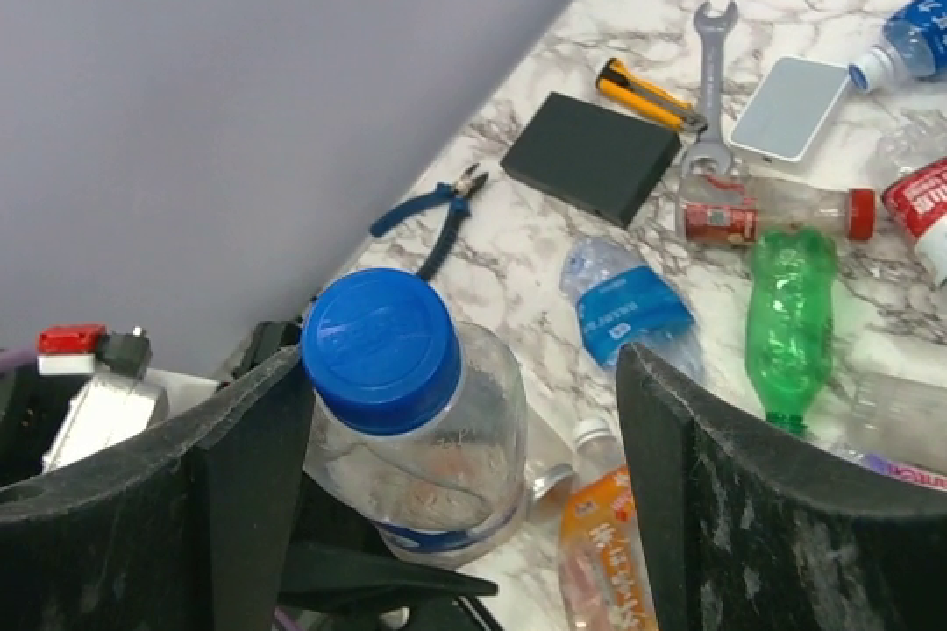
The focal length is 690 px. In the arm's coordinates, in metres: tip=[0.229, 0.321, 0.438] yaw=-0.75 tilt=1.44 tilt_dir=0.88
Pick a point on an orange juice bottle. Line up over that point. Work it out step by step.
Orange juice bottle: pixel (602, 570)
Where the gripper would land: (469, 359)
Gap right in the picture ≈ -0.096 m (measured in the arm's xy plane; from this camera angle, the point appears right of the landing spot)
Gap up in the picture ≈ 0.013 m (measured in the arm's xy plane; from this camera angle, the point appears below the landing spot)
Picture right, in the arm's axes = (cos(yaw), sin(yaw)) = (cos(-0.75), sin(-0.75)) = (0.732, -0.682)
Picture up, in the arm's axes = (-sin(yaw), cos(yaw)) = (0.682, 0.732)
Move = gap right × picture right + gap up × picture up = -0.096 × (0.732, -0.682) + 0.013 × (0.682, 0.732) = (-0.061, 0.075) m
Target = tip + move = (0.229, 0.321) + (-0.061, 0.075) = (0.168, 0.396) m
Distance to move = √((-0.061)² + 0.075²) = 0.097 m
Lined up to begin with (within 0.02 m)? 0.097 ≥ 0.02, so no
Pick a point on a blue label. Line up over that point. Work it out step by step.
Blue label: pixel (633, 304)
Where the gripper would land: (469, 359)
Gap right in the picture ≈ -0.050 m (measured in the arm's xy plane; from this camera angle, the point appears right of the landing spot)
Gap up in the picture ≈ 0.213 m
Picture right, in the arm's axes = (cos(yaw), sin(yaw)) = (cos(-0.75), sin(-0.75)) = (0.732, -0.682)
Picture up, in the arm's axes = (-sin(yaw), cos(yaw)) = (0.682, 0.732)
Move = gap right × picture right + gap up × picture up = -0.050 × (0.732, -0.682) + 0.213 × (0.682, 0.732) = (0.109, 0.190) m
Target = tip + move = (0.229, 0.321) + (0.109, 0.190) = (0.338, 0.511) m
Distance to move = √(0.109² + 0.190²) = 0.219 m
Lined up to begin with (within 0.02 m)? 0.219 ≥ 0.02, so no
